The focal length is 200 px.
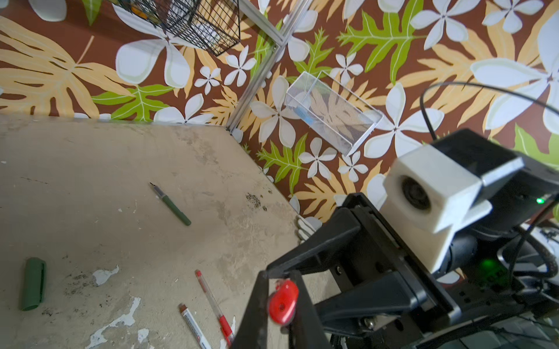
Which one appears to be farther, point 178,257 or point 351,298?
point 178,257

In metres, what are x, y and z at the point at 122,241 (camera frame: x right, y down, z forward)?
(-0.260, 0.108, 0.328)

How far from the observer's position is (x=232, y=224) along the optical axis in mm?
501

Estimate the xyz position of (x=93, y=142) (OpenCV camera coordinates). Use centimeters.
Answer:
(-39.0, -6.0, 41.4)

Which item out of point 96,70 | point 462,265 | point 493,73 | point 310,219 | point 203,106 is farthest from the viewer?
point 310,219

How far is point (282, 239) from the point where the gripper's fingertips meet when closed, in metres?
0.509

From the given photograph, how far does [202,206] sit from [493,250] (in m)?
0.486

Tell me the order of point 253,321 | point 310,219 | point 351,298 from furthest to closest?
point 310,219 > point 351,298 > point 253,321

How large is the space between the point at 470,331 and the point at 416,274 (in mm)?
717

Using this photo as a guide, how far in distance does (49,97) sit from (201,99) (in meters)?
0.359

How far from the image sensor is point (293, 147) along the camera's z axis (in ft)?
2.576

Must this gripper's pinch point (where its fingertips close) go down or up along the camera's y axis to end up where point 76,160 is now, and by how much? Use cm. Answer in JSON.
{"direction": "up", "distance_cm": 7.1}

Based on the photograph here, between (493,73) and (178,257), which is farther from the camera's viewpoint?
(493,73)

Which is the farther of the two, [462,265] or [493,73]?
[493,73]

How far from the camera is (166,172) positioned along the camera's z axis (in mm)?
482

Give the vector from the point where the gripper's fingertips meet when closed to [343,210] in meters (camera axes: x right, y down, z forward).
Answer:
(0.053, -0.021, 0.065)

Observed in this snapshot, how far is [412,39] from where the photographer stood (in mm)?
557

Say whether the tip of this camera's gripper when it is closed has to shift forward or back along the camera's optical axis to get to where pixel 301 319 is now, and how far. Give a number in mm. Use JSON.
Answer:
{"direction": "back", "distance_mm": 30}

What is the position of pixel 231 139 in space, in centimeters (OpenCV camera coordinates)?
(-19.0, -12.6, 79.8)

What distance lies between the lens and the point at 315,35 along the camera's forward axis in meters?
0.686

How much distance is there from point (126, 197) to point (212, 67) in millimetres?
440

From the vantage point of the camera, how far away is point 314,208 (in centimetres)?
77.9

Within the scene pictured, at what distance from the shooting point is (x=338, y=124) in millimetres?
686

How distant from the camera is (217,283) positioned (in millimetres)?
379

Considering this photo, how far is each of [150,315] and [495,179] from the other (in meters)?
0.398

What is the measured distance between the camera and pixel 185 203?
1.493 ft

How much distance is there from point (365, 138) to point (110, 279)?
0.695m
